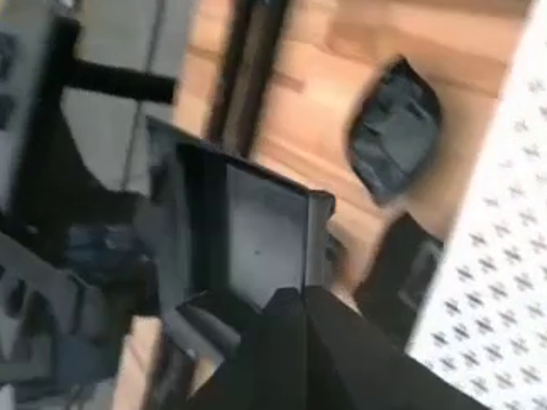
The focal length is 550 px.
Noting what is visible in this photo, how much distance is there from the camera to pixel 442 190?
0.40m

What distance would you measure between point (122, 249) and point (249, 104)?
0.701 ft

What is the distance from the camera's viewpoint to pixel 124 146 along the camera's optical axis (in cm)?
271.1

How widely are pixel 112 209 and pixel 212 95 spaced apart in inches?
17.52

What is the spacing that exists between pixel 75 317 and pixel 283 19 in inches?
14.17

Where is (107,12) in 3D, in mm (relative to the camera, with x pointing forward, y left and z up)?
(2987, 912, 1050)

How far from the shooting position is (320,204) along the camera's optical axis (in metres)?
0.11

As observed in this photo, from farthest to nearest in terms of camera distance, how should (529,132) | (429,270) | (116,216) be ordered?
(116,216), (429,270), (529,132)

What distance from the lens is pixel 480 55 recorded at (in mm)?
378

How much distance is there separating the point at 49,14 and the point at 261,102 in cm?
33.6

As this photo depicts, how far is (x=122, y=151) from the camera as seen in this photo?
8.947 ft

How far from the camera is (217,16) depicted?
0.62 m

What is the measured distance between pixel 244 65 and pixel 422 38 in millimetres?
209

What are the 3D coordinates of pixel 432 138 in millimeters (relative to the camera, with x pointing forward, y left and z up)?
(378, -107, 45)

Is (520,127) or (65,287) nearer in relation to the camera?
(520,127)

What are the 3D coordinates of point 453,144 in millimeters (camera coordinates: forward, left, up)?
(391, -125, 42)

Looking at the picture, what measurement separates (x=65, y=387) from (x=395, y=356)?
2.03 meters

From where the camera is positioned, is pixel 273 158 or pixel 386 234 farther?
pixel 273 158

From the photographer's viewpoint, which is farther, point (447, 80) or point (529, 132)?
point (447, 80)

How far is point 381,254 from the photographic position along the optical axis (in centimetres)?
39.9

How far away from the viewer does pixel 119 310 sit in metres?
0.55

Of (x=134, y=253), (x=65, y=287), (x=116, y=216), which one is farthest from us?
(x=116, y=216)

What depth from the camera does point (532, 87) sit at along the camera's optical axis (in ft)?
0.70
